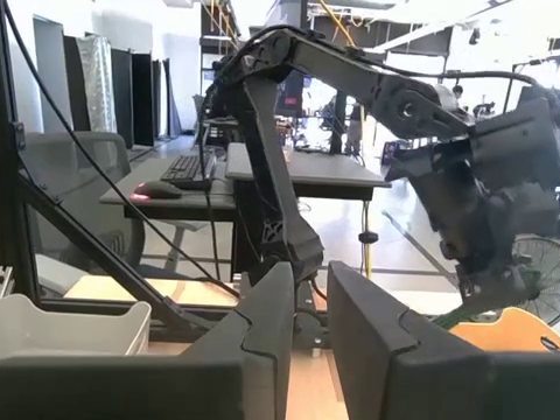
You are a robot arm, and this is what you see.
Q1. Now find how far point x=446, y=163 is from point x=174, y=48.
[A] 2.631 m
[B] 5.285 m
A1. B

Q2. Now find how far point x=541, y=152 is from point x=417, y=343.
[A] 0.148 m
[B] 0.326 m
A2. B

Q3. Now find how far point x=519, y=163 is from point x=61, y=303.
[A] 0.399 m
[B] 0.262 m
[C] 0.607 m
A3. C

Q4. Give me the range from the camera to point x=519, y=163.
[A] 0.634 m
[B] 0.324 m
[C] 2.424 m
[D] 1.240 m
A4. B

